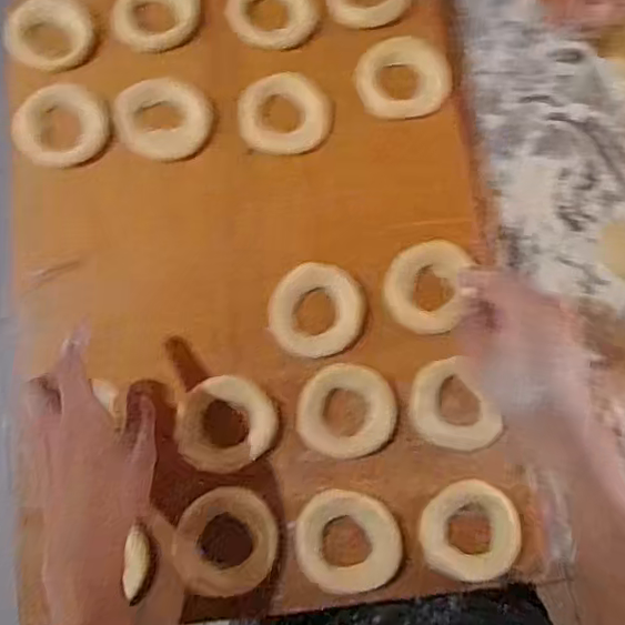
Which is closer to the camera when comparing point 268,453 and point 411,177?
point 268,453

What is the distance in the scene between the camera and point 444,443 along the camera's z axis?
526mm

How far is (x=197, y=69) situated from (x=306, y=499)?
401mm

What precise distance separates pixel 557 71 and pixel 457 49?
0.380 ft

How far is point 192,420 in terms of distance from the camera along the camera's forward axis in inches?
20.50

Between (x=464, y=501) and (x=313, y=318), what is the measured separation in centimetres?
19.5

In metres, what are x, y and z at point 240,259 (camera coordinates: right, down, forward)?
(-0.068, -0.051, 0.579)

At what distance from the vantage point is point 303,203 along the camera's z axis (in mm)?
590

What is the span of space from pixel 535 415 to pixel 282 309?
22.5cm

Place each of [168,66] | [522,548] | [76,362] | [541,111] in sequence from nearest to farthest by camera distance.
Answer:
[76,362]
[522,548]
[168,66]
[541,111]

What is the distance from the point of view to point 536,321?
42.6cm

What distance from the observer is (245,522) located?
1.696ft

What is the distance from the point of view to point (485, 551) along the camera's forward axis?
50.9 cm

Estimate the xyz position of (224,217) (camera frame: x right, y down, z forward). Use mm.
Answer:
(-84, -91, 581)

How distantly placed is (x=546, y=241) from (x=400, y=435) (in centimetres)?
24.1

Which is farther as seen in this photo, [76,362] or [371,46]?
[371,46]

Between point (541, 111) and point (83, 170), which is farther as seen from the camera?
point (541, 111)

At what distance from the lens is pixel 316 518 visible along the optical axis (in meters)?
0.52

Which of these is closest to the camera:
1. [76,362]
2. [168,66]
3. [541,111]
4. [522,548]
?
[76,362]

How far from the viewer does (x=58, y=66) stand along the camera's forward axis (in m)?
0.56

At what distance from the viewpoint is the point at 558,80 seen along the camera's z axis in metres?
0.63

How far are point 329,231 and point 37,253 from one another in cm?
26.6

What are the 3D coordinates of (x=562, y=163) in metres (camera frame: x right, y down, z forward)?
(0.251, -0.150, 0.619)
